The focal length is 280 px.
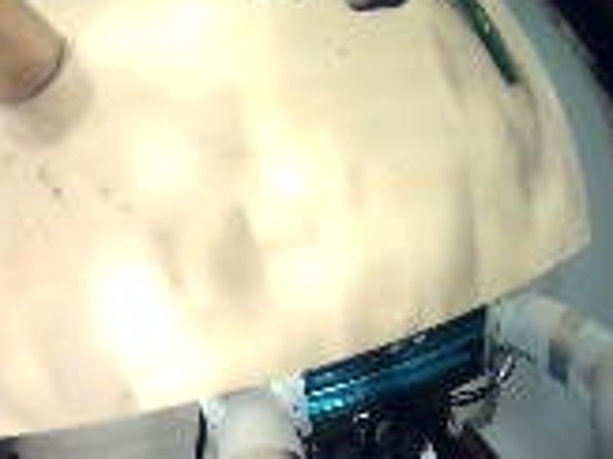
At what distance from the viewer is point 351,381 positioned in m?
0.38

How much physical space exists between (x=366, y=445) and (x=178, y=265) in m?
0.45

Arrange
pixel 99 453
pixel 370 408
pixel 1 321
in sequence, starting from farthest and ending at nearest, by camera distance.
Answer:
pixel 99 453, pixel 370 408, pixel 1 321

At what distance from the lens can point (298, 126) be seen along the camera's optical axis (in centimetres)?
29.4

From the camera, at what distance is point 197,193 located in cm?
26.1

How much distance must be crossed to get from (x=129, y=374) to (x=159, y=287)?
111 millimetres

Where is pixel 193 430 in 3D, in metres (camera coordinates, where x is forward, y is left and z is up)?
(0.913, 0.397, -0.830)

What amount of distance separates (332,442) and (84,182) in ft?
1.63

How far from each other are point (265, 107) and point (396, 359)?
14.20 inches

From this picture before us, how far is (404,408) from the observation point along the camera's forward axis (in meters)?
0.44

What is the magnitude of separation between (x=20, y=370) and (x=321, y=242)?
38.8 centimetres

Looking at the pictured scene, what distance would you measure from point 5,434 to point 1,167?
392mm

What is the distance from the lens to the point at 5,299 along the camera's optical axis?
0.18 metres

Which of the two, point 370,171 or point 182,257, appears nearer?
point 182,257

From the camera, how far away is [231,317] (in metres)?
0.27

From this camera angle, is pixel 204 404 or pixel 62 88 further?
pixel 204 404

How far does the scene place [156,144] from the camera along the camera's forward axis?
0.814 feet

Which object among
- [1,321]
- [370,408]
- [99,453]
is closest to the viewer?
[1,321]

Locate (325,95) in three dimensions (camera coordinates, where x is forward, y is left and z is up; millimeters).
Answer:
(305, -29, 135)

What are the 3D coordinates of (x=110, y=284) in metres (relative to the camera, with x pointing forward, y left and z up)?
(0.230, 0.187, -0.045)

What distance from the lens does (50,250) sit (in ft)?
0.68

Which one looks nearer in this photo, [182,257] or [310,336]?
[182,257]

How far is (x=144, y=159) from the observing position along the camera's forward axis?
0.24m
